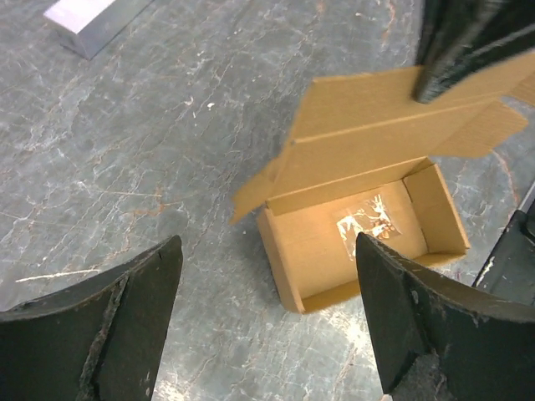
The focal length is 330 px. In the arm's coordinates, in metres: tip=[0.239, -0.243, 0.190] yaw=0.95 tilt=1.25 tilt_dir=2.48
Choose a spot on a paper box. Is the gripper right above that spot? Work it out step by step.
Paper box: at (316, 251)
Spot straight below the gripper: (246, 291)
Error right in the image ≈ 0.068 m
Error up in the image ≈ 0.039 m
Image right, in the arm's axes = (cos(yaw), sin(yaw)) = (cos(0.95), sin(0.95)) = (0.582, 0.813)
Image up, in the arm's axes = (-sin(yaw), cos(yaw)) = (-0.813, 0.582)
Move = error right * image right + error up * image up = 0.068 * (0.582, 0.813) + 0.039 * (-0.813, 0.582) = (0.008, 0.078) m
Target = tip + move = (0.239, -0.243) + (0.008, 0.078) = (0.247, -0.165) m
Length of the move = sqrt(0.008^2 + 0.078^2) = 0.078 m
Lined up (within 0.02 m)? 0.078 >= 0.02, so no
